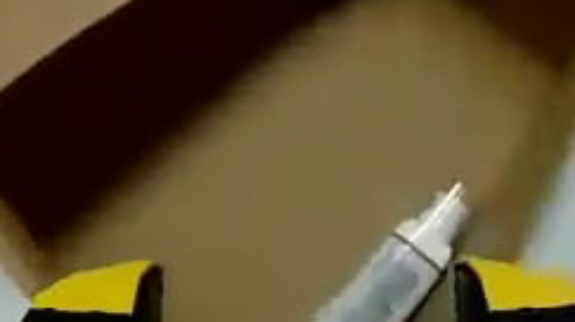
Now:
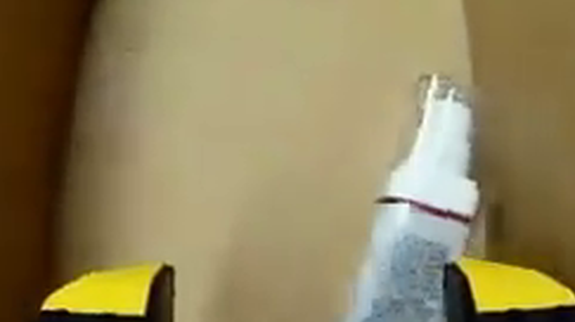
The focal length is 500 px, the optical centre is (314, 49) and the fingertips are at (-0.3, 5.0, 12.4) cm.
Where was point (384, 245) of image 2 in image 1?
[384, 262]
